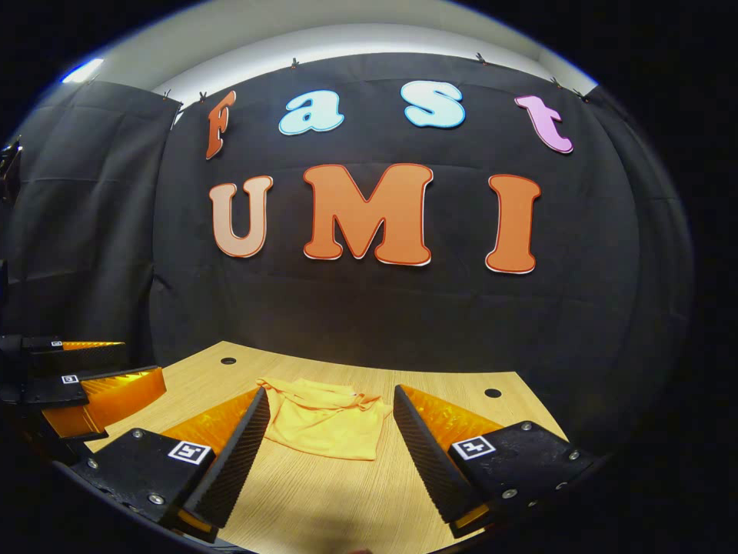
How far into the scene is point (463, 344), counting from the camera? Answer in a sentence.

The depth of point (463, 344) is 24.4in.

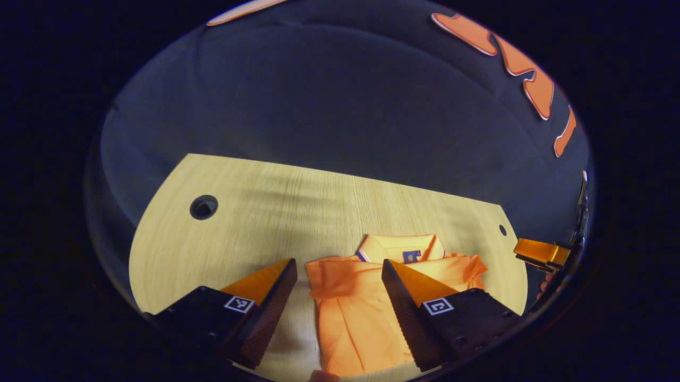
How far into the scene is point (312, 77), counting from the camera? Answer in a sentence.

The depth of point (312, 77) is 7.3in.

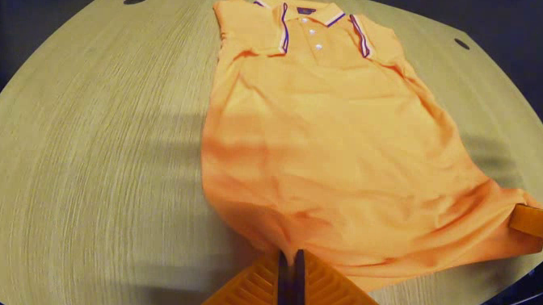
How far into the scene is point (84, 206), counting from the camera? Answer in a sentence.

The depth of point (84, 206) is 7.3in.

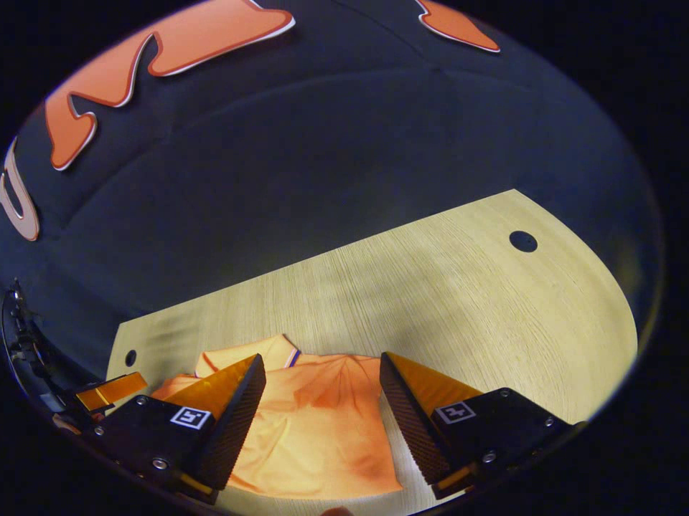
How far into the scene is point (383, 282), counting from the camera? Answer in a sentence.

The depth of point (383, 282) is 12.1in.

